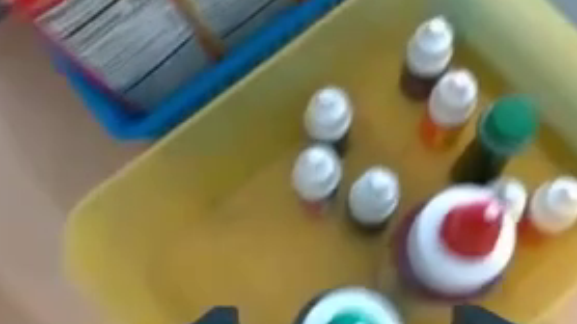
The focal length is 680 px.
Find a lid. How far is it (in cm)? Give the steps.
Pixel: (472, 223)
Edges: (441, 228), (501, 228)
Span in pixels = 501 - 441 = 60 px
Real span ≈ 1.6 cm
Depth = focal length × real span / span in pixels = 680 × 1.6 / 60 = 18.1 cm
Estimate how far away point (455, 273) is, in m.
0.182
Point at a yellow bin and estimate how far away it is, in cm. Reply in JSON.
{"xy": [189, 237], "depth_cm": 28.7}
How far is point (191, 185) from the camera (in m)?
0.264
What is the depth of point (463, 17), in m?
0.272
